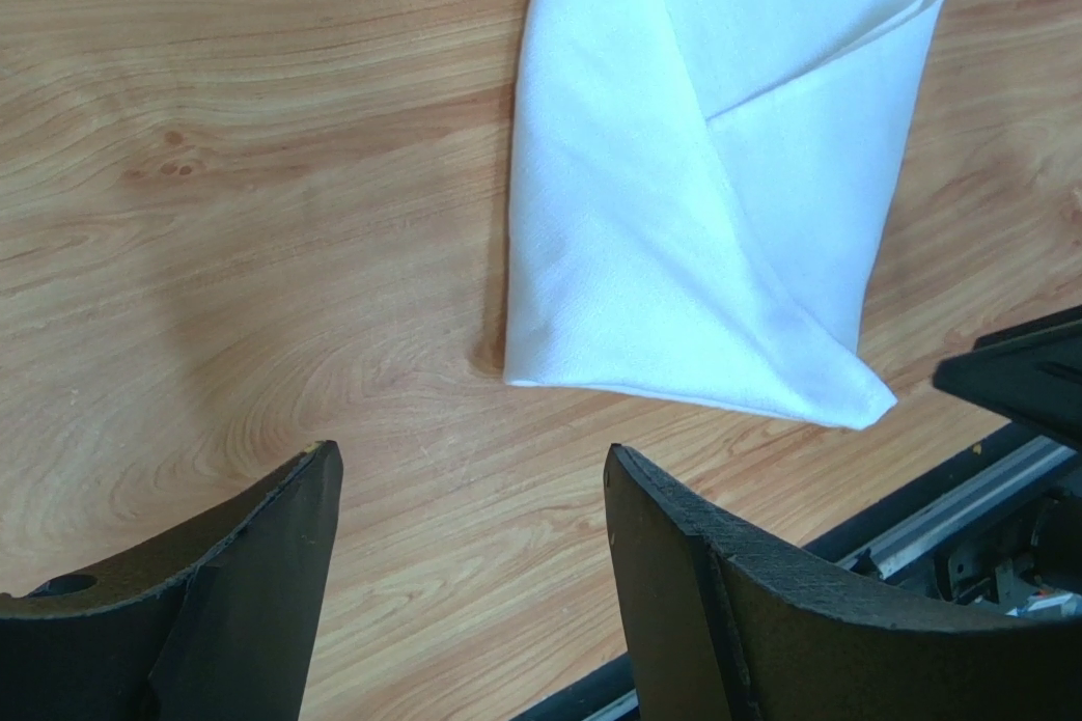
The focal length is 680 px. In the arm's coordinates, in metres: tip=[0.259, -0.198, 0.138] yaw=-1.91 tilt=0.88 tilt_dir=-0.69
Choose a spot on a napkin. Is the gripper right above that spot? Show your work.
Napkin: at (717, 106)
Where the gripper would land: (349, 404)
Error right in the picture: about 0.177 m
Error up in the picture: about 0.139 m
Picture right, in the arm's axes = (cos(yaw), sin(yaw)) = (cos(-1.91), sin(-1.91)) = (-0.333, -0.943)
Picture up, in the arm's axes = (-sin(yaw), cos(yaw)) = (0.943, -0.333)
Move = error right * picture right + error up * picture up = 0.177 * (-0.333, -0.943) + 0.139 * (0.943, -0.333) = (0.072, -0.213) m
Goal = tip + move = (0.259, -0.198) + (0.072, -0.213) = (0.331, -0.411) m
Length of the move = sqrt(0.072^2 + (-0.213)^2) = 0.225 m
Lined up (within 0.02 m)? 0.225 >= 0.02, so no
